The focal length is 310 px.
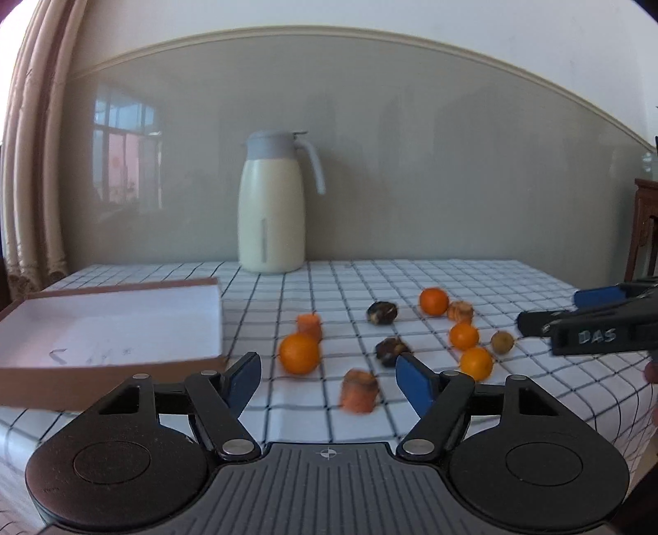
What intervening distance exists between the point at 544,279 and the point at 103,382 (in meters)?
0.768

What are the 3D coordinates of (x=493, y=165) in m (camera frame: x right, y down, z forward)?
(0.422, -0.304, 0.667)

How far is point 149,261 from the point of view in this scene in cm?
65.2

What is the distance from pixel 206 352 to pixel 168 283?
14.1 cm

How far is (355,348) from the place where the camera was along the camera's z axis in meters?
0.322

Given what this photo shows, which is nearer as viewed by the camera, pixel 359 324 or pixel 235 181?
pixel 359 324

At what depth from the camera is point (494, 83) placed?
0.600 m

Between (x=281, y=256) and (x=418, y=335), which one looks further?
(x=281, y=256)

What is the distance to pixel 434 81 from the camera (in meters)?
0.594

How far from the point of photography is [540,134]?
0.649 metres

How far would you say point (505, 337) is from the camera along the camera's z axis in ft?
0.961

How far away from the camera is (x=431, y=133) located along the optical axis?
633 millimetres

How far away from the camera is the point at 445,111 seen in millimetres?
619

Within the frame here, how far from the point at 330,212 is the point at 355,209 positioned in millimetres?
56

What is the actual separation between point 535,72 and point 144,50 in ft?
3.553

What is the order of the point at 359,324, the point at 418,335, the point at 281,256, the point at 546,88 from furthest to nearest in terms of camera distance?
the point at 546,88 > the point at 281,256 > the point at 359,324 > the point at 418,335

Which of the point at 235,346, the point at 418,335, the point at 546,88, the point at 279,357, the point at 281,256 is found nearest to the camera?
the point at 279,357

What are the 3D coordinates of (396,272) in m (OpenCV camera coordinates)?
(0.134, -0.022, 0.599)

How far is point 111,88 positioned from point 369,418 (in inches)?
34.95

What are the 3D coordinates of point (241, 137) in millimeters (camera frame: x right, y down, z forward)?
(-192, -320, 599)

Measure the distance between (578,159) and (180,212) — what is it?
1.166m

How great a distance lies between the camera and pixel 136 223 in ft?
2.043

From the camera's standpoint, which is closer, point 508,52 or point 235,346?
point 235,346
